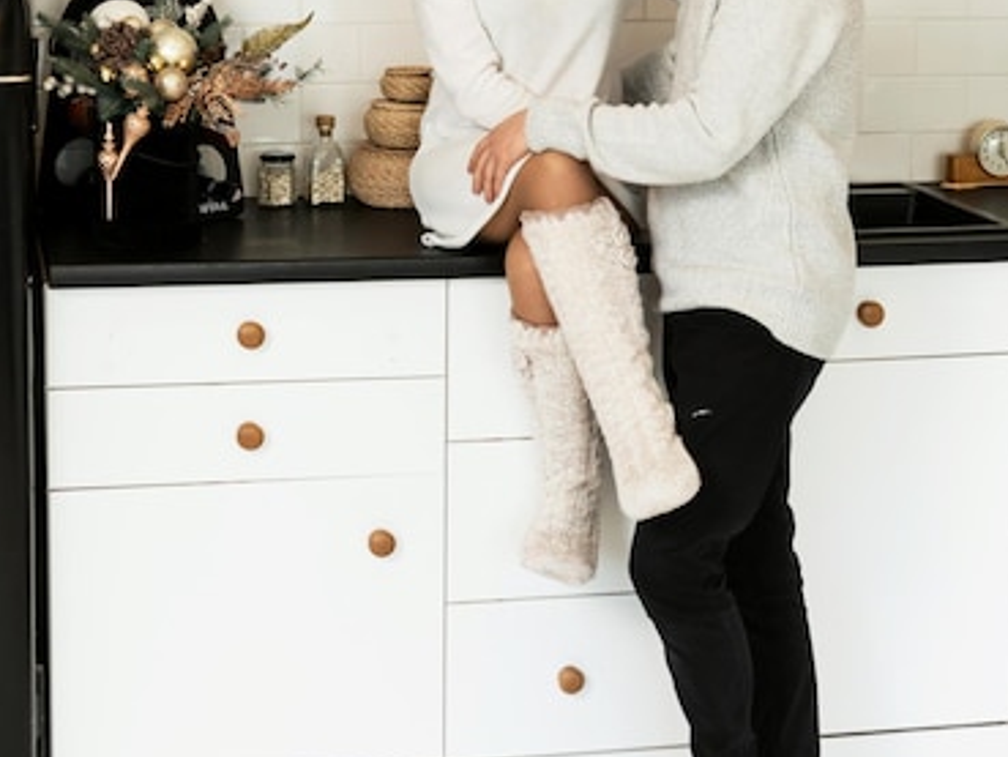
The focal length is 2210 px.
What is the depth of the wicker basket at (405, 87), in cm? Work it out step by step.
Opposite edges: (379, 85), (431, 85)
Actual size: about 8.2 cm
Size in pixels = 431 - 379 = 52 px
Depth = focal length * actual size / size in pixels = 2210 * 8.2 / 52 = 348.5 cm
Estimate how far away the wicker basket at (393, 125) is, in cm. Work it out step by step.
Opposite edges: (363, 125), (420, 125)
Actual size: about 9.0 cm
Size in pixels = 420 - 363 = 57 px
Depth = focal length * actual size / size in pixels = 2210 * 9.0 / 57 = 348.9 cm
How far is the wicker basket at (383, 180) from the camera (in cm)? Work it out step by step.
Opposite edges: (369, 142), (369, 208)
Actual size: about 10.3 cm
Size in pixels = 208 - 142 = 66 px
Depth = focal length * actual size / size in pixels = 2210 * 10.3 / 66 = 344.9 cm
